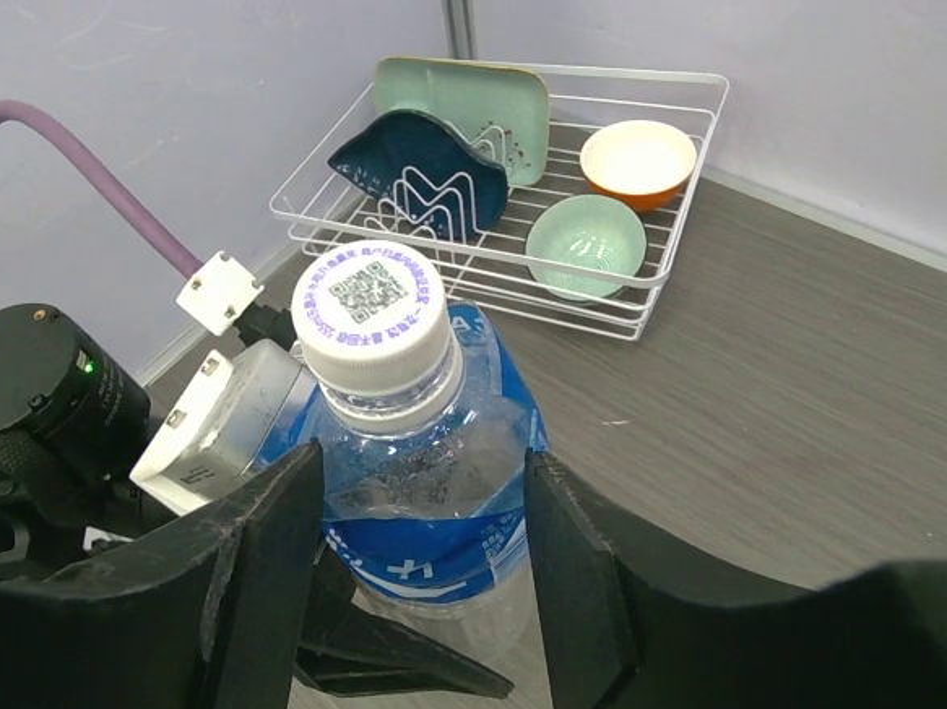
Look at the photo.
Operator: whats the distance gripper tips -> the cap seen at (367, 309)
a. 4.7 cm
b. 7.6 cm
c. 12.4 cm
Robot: a.
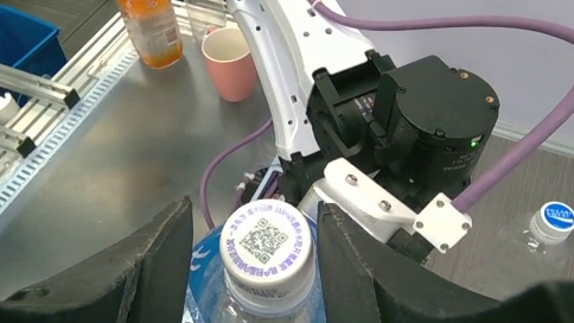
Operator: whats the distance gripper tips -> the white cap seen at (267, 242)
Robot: 1.3 cm
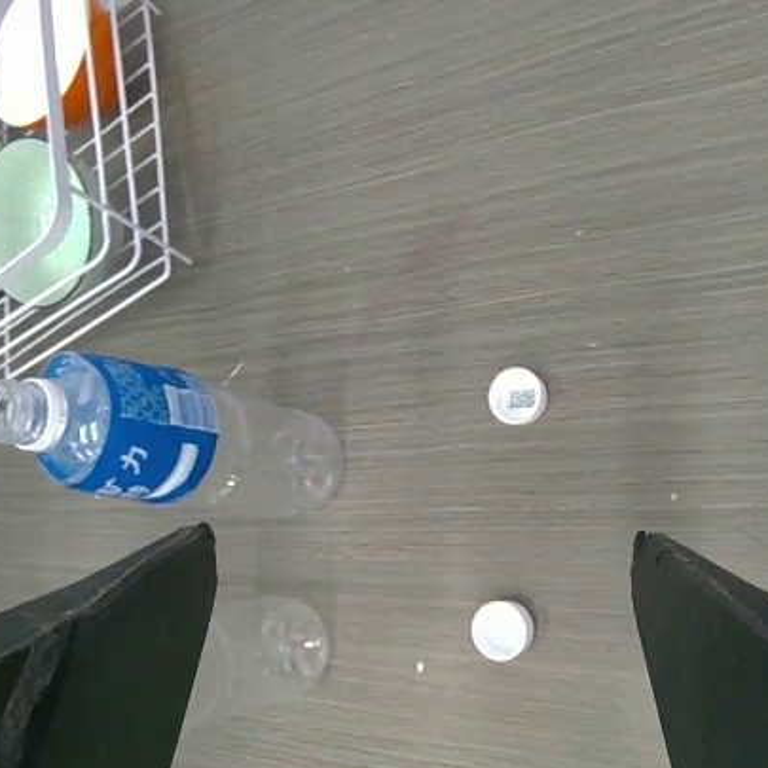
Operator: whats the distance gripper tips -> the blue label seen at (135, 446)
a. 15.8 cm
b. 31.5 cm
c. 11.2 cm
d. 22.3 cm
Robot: d.
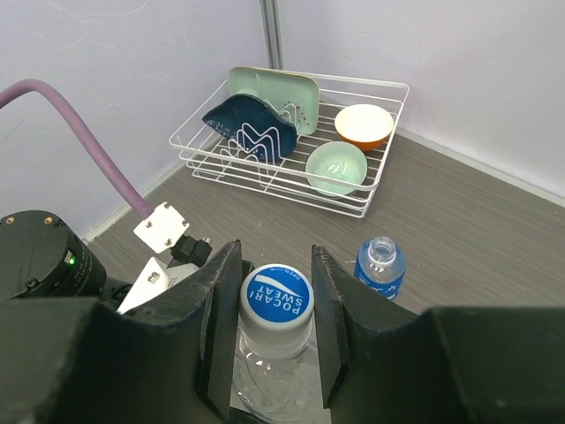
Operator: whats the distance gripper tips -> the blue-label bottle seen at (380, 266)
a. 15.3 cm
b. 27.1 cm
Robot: b.
